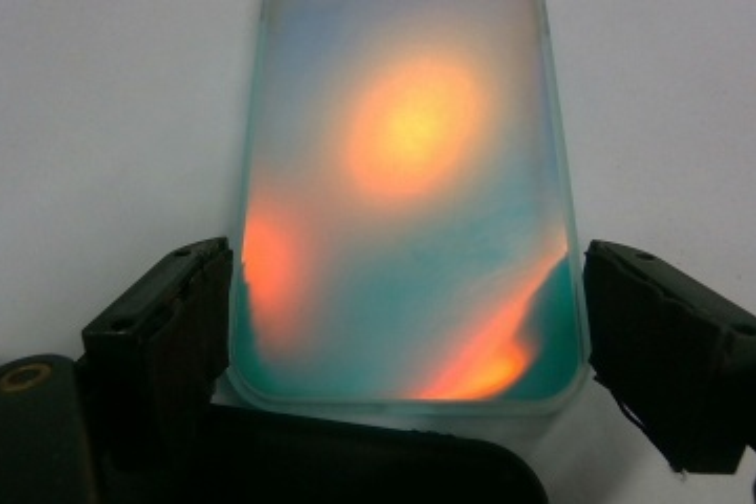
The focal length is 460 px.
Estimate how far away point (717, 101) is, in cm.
12.2
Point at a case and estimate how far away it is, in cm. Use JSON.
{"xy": [406, 200], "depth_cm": 10.1}
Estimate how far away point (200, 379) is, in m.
0.073
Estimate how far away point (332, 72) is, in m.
0.123
